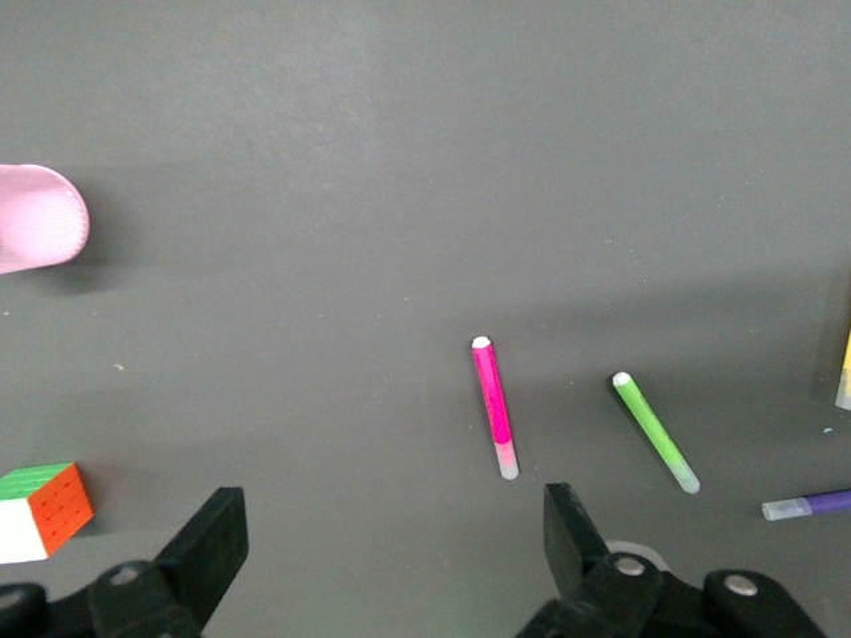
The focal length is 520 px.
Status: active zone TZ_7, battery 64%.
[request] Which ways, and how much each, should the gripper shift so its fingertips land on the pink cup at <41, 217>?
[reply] Left: 275 mm; up: 122 mm; forward: 222 mm
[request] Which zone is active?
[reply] Zone TZ_7
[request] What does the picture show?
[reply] A grey surface with several colourful markers, a puzzle cube and a pink cup-like object, with black gripper fingers at the bottom edge.
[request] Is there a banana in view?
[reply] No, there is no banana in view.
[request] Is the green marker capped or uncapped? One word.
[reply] Capped
